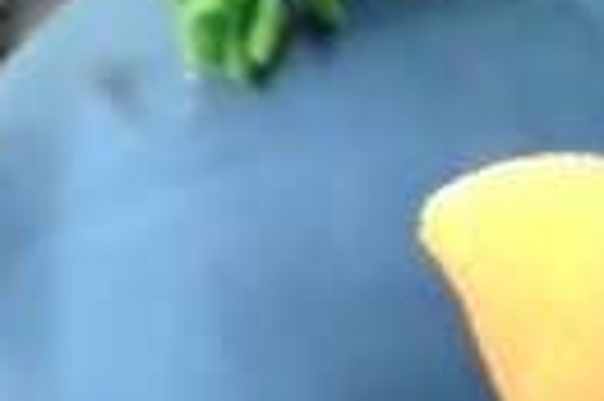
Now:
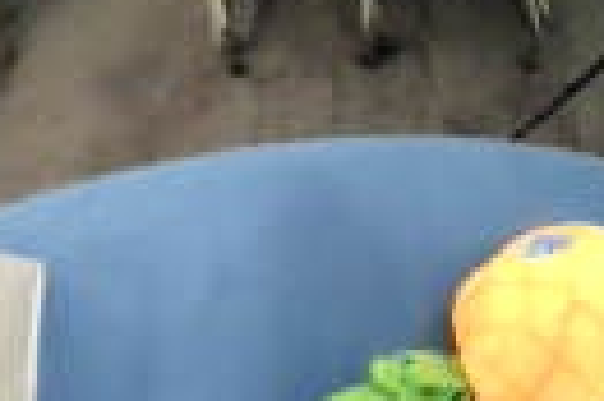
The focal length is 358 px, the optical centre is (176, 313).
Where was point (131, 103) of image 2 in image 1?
hidden
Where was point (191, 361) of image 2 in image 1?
[90, 110]
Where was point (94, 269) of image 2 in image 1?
[20, 99]
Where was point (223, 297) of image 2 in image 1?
[115, 38]
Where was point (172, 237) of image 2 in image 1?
[76, 28]
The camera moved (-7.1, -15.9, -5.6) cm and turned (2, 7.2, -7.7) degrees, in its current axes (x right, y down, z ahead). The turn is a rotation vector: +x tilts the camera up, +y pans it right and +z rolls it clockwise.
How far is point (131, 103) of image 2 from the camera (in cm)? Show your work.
Match in image 1: hidden, so can't triangulate
Estimated depth ≈ 133.5 cm
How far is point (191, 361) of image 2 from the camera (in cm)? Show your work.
Match in image 1: (90, 110)
Lens distortion: too large to triangulate
Estimated depth ≈ 24.9 cm
